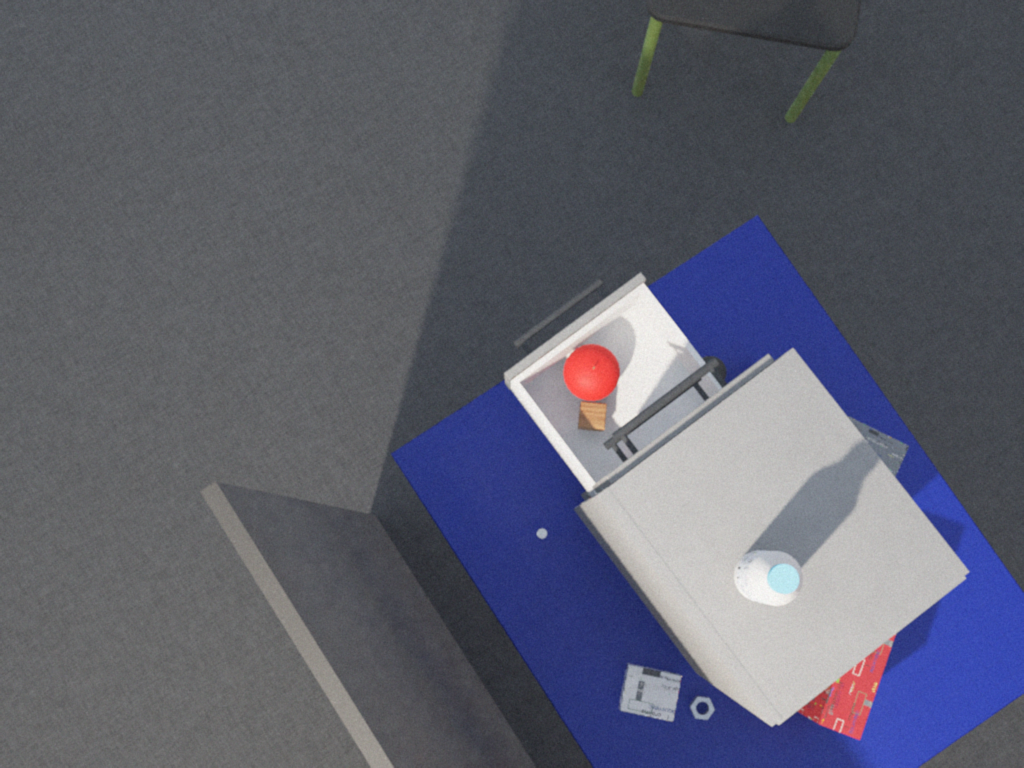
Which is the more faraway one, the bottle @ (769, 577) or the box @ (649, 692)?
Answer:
The box.
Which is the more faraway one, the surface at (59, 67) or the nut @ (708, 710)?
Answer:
The surface at (59, 67).
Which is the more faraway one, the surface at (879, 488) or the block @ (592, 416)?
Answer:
The block @ (592, 416).
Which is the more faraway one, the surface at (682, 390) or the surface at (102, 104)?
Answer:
The surface at (102, 104).
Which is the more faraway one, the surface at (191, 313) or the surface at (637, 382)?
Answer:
The surface at (191, 313).
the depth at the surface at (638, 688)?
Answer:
1.81 m.
